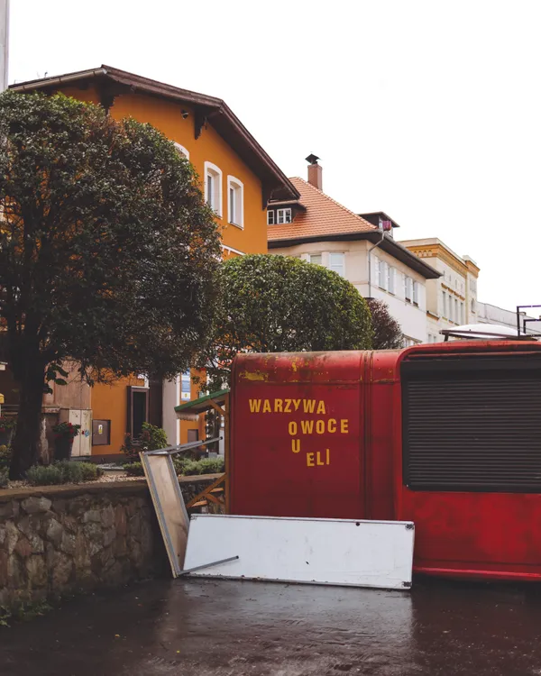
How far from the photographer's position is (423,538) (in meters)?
9.67

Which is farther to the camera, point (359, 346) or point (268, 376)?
point (359, 346)

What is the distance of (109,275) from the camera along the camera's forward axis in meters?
10.2

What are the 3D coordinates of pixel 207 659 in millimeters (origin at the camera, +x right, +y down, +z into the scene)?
(-444, 2277, 6523)

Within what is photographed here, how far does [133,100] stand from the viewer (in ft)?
80.3

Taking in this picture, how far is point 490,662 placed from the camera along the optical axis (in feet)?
21.4

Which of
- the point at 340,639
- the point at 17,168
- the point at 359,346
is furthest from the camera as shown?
the point at 359,346

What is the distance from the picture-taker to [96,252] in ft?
33.9

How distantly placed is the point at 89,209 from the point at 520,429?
526cm

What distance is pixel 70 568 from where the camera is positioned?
8.81 metres

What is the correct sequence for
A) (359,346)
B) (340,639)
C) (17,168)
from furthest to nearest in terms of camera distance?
1. (359,346)
2. (17,168)
3. (340,639)

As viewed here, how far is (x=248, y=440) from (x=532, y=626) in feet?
14.2

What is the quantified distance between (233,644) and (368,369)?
4360 millimetres

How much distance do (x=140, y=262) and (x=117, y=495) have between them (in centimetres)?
267

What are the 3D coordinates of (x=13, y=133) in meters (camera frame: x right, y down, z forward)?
(-2.97, -2.36, 10.66)

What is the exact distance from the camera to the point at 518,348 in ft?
31.0

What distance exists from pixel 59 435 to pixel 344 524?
10.2 metres

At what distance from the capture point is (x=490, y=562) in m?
9.51

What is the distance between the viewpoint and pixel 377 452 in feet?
34.6

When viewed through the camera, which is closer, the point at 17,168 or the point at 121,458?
the point at 17,168

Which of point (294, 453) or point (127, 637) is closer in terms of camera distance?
point (127, 637)

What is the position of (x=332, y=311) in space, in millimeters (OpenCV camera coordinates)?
(1340, -577, 19984)

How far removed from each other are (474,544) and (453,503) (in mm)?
476
